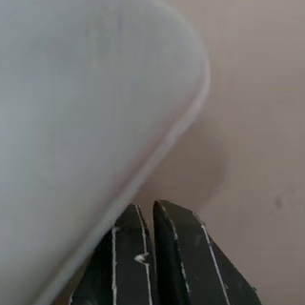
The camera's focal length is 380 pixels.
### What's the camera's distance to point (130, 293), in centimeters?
I'd say 6.1 cm.

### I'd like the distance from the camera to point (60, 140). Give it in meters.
About 0.078 m.

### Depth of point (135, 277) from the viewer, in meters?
Somewhere near 0.064 m.

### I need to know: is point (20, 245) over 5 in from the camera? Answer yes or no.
no

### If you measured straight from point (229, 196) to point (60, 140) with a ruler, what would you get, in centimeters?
That's roughly 4.7 cm.

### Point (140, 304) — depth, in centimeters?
Around 6.0 cm.

